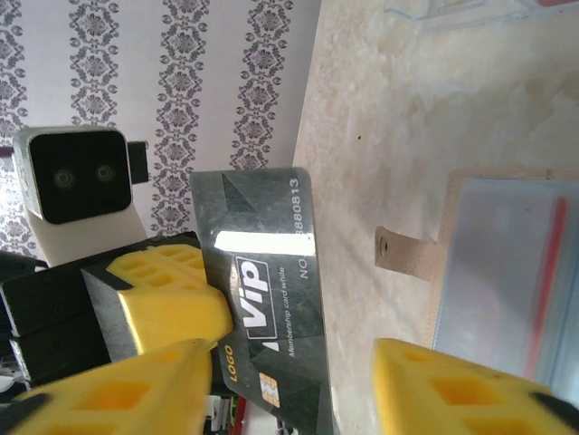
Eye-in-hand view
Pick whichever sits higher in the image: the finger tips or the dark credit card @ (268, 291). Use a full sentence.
The dark credit card @ (268, 291) is higher in the image.

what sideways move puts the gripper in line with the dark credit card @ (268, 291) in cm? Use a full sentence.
The lateral move that lines the hand up with the dark credit card @ (268, 291) is 0.7 centimetres to the left.

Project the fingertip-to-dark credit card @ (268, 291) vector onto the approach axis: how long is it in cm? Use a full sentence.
Ignoring sideways offset, the dark credit card @ (268, 291) is ahead of the fingertips along the tool axis by 2.1 centimetres.

